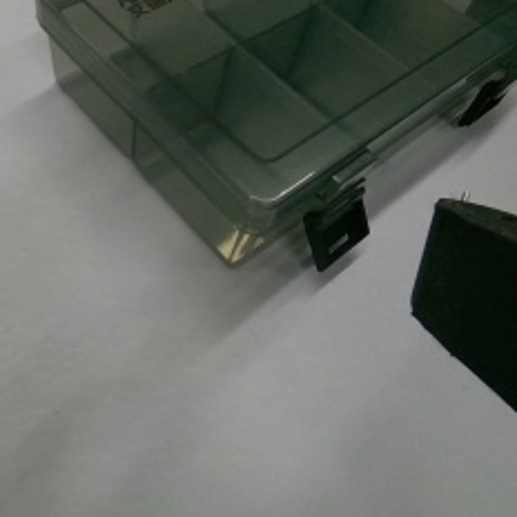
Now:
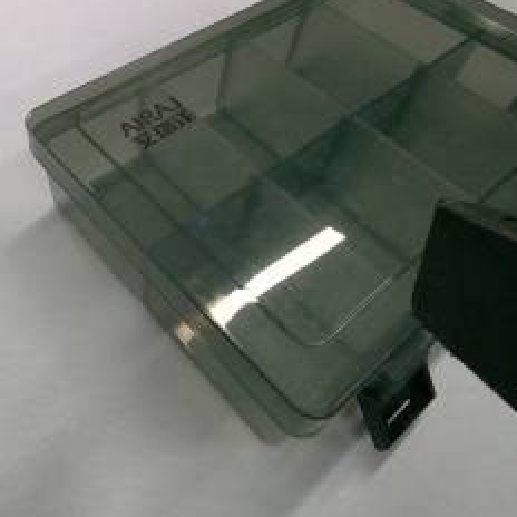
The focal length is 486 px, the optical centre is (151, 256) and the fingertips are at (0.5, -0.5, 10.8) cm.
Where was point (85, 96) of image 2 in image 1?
out of view
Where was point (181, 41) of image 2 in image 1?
out of view
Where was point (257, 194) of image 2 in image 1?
[232, 59]
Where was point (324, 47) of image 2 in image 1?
out of view
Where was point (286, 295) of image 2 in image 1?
[251, 127]
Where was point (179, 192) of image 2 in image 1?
[166, 52]
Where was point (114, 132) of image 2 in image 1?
[112, 2]
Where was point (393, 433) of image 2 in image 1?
[332, 258]
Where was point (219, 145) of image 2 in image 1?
[201, 18]
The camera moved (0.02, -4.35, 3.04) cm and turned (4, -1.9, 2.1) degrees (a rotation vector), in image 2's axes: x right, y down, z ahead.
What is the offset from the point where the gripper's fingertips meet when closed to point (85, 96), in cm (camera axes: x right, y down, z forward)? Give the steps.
Match in image 1: out of view, so can't triangulate
Estimated depth ~ 17.9 cm
Right of the camera = (x - centre x) * depth / focal length = (85 - 151) * 17.9 / 486 = -2.4 cm
Down from the camera = (y - centre y) * depth / focal length = (96 - 256) * 17.9 / 486 = -5.9 cm
Offset = (right, down, depth) - fingertips = (-2.4, -5.9, 17.9) - (0.5, -0.5, 10.8) = (-2.9, -5.4, 7.1) cm
Would the fingertips close on that exact spot? no
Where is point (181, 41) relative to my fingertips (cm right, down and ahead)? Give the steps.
Match in image 1: out of view, so can't triangulate
Estimated depth ~ 19.9 cm
Right of the camera = (x - centre x) * depth / focal length = (181 - 151) * 19.9 / 486 = 1.2 cm
Down from the camera = (y - centre y) * depth / focal length = (41 - 256) * 19.9 / 486 = -8.8 cm
Offset = (right, down, depth) - fingertips = (1.2, -8.8, 19.9) - (0.5, -0.5, 10.8) = (0.7, -8.3, 9.1) cm
Would the fingertips close on that exact spot? no
